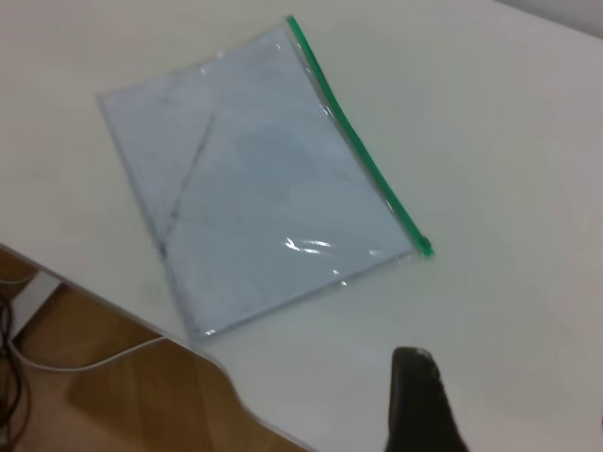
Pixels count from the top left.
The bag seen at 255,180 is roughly 0.23 m across.
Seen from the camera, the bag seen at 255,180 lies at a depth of 0.58 m.
